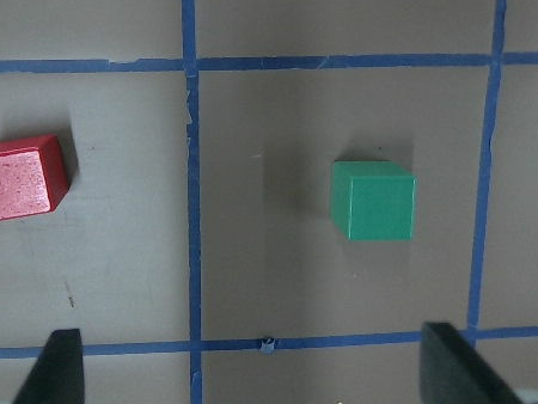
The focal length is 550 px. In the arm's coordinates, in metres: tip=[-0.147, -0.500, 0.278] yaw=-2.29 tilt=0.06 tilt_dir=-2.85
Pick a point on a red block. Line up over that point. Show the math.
Red block: at (22, 176)
Going straight down, the gripper lands at: (203, 159)
Error right in the image: about -0.128 m
Error up in the image: about 0.002 m
Image right, in the arm's axes = (cos(yaw), sin(yaw)) = (cos(-2.29), sin(-2.29)) = (-0.659, -0.752)
Image up, in the arm's axes = (-sin(yaw), cos(yaw)) = (0.752, -0.659)
Move = error right * image right + error up * image up = -0.128 * (-0.659, -0.752) + 0.002 * (0.752, -0.659) = (0.086, 0.095) m
Goal = tip + move = (-0.147, -0.500) + (0.086, 0.095) = (-0.061, -0.405) m
Length of the move = sqrt(0.086^2 + 0.095^2) = 0.128 m
Already lined up (within 0.02 m)? 0.128 >= 0.02, so no
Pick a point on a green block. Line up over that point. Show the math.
Green block: at (372, 191)
Going straight down, the gripper lands at: (203, 159)
Error right in the image: about 0.120 m
Error up in the image: about -0.019 m
Image right, in the arm's axes = (cos(yaw), sin(yaw)) = (cos(-2.29), sin(-2.29)) = (-0.659, -0.752)
Image up, in the arm's axes = (-sin(yaw), cos(yaw)) = (0.752, -0.659)
Move = error right * image right + error up * image up = 0.120 * (-0.659, -0.752) + (-0.019) * (0.752, -0.659) = (-0.093, -0.078) m
Goal = tip + move = (-0.147, -0.500) + (-0.093, -0.078) = (-0.240, -0.578) m
Length of the move = sqrt((-0.093)^2 + (-0.078)^2) = 0.121 m
Already lined up (within 0.02 m)? 0.121 >= 0.02, so no
